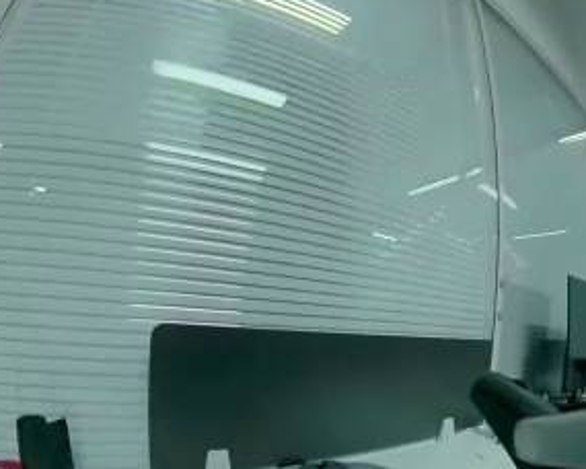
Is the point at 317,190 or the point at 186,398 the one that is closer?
the point at 186,398

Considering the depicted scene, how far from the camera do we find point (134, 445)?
1.216 feet

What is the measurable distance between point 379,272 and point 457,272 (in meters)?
0.252

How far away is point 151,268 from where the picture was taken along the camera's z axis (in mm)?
446

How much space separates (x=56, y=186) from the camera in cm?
41.5

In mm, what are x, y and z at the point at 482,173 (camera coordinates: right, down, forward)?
(525, -192, 811)

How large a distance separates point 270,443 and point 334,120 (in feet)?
1.997

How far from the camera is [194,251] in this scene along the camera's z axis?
0.476 m

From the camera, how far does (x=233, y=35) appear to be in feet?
1.880

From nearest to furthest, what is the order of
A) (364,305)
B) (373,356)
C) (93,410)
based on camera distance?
(93,410) → (373,356) → (364,305)

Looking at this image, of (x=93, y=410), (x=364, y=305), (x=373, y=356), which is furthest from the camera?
(x=364, y=305)

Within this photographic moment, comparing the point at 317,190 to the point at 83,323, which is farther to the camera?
the point at 317,190

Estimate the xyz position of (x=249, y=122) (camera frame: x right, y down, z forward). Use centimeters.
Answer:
(-7.5, -19.8, 55.3)

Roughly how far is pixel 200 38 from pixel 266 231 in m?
0.381

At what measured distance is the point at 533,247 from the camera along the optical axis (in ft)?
2.928

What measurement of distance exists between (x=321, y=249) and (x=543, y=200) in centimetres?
97.4

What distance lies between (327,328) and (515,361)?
2.309 ft

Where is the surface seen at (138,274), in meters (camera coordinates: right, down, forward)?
(-0.230, 0.052, 0.437)

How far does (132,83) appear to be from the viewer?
486mm

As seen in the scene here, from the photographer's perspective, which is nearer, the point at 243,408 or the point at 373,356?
the point at 243,408

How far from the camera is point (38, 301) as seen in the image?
37.3 centimetres

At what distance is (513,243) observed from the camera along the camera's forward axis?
833 mm

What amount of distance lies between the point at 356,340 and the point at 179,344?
0.973ft
